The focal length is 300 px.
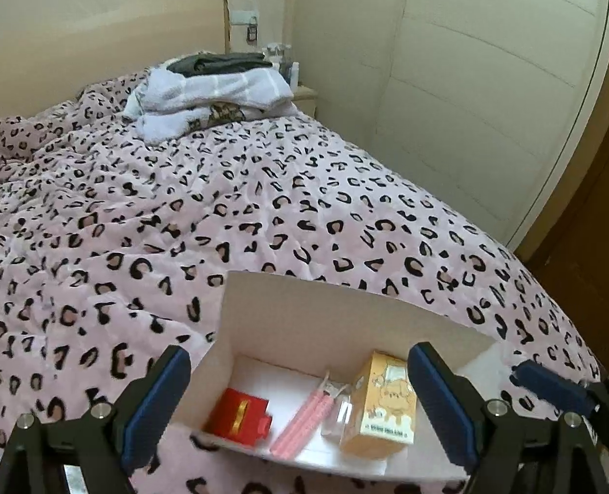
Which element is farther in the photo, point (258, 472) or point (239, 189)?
point (239, 189)

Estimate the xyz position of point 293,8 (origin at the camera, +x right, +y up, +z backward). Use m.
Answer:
(-0.056, 1.464, -1.403)

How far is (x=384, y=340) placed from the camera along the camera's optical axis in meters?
0.226

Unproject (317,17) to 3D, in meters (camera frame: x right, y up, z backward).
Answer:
(0.079, 1.277, -1.309)

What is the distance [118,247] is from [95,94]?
797 mm

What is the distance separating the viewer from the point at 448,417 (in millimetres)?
74

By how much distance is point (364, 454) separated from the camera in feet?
0.690

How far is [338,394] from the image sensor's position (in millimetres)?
274

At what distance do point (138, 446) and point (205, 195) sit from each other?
0.505 meters

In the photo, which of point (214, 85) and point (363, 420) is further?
point (214, 85)

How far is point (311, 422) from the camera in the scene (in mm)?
259

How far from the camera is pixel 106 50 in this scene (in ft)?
3.161

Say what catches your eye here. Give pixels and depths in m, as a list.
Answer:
- white box [308, 313]: 0.217 m
- pink leopard-print quilt [161, 229]: 0.463 m
- cartoon bear [383, 405]: 0.202 m
- red carton [241, 417]: 0.228 m

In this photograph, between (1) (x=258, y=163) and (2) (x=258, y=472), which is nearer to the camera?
(2) (x=258, y=472)

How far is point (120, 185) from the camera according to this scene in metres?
0.568

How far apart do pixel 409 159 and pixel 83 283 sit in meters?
1.279

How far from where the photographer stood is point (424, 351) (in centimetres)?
10.2

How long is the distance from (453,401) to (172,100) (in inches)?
34.60
